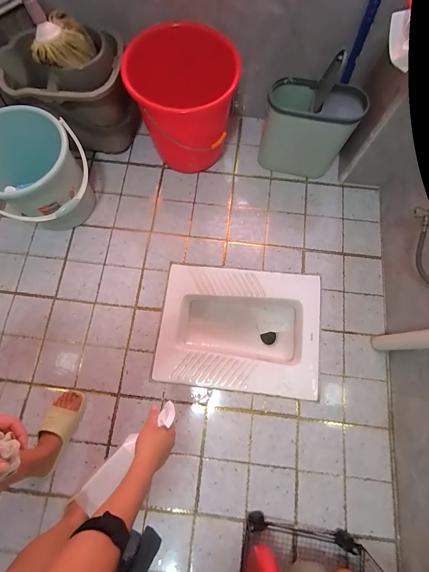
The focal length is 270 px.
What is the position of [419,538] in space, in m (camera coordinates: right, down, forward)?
(0.572, 0.703, 0.754)

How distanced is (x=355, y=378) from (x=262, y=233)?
0.615 meters

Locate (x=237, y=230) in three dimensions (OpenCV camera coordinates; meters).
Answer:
(0.090, -0.218, 1.070)

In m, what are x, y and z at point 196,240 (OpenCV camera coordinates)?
(-0.068, -0.175, 1.042)

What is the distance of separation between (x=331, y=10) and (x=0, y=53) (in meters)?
1.016

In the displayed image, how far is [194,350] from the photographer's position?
0.947m

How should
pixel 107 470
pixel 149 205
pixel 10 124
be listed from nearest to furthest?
pixel 107 470 → pixel 10 124 → pixel 149 205

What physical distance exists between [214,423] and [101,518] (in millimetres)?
568

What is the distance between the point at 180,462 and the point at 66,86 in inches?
48.04

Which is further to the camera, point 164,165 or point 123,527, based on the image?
point 164,165

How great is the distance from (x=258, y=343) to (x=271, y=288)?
24.9 cm

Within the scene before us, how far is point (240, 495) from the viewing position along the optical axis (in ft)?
2.751

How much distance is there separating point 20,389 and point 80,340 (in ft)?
0.826

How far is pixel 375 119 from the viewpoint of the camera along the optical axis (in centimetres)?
87.4

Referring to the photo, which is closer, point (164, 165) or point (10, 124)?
point (10, 124)

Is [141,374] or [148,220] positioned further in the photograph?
[148,220]

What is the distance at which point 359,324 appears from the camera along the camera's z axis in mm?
971

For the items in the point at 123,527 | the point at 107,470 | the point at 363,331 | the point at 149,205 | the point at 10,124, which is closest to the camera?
the point at 123,527

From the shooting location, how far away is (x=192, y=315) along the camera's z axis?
1055 millimetres

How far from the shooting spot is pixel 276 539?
762mm

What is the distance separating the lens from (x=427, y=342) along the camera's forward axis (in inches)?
28.44

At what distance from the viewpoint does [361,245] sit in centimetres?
105.1

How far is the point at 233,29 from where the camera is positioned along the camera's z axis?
0.910 meters
